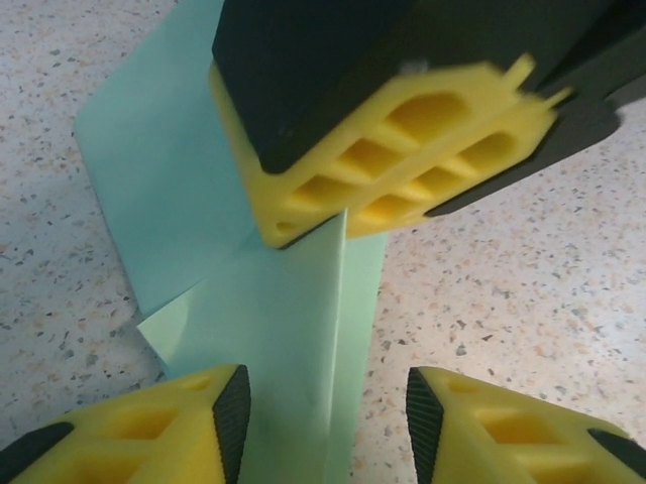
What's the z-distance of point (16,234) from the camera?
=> About 134 mm
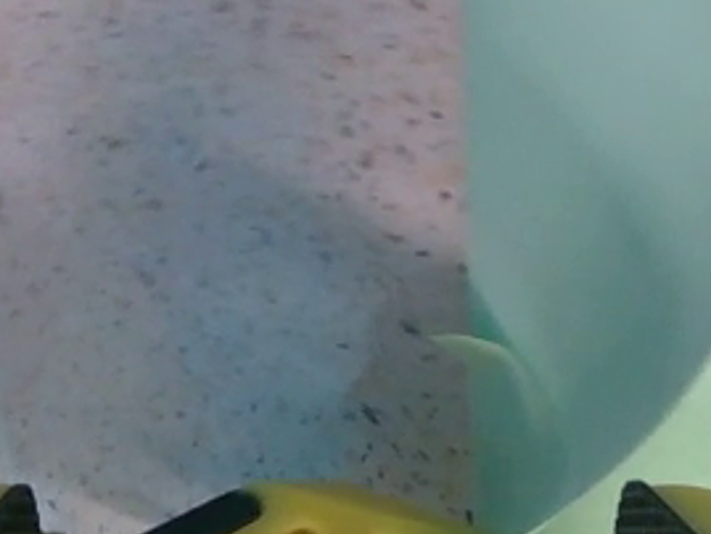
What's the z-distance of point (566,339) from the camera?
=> About 187 mm
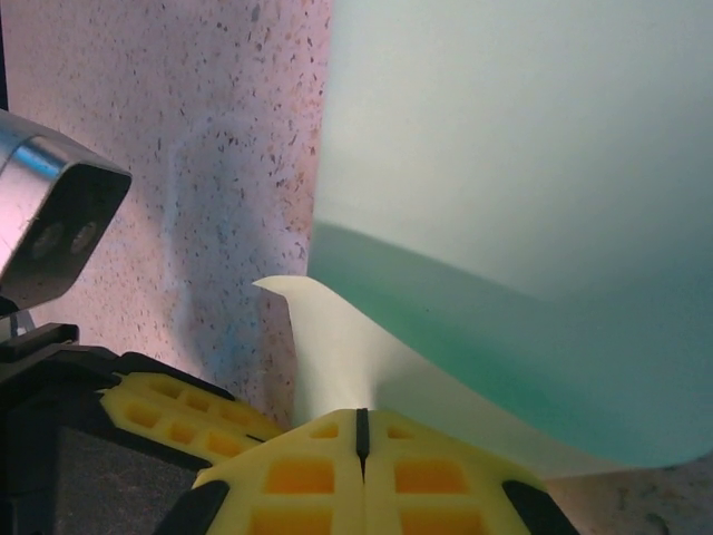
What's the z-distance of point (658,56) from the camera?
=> About 62 mm
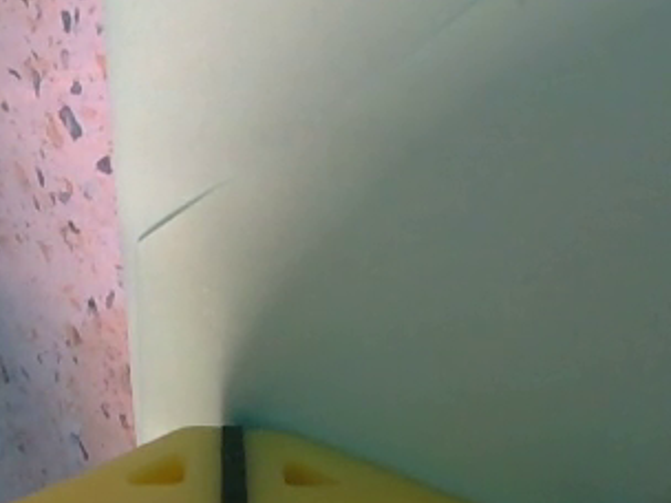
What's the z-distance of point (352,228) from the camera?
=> About 74 mm
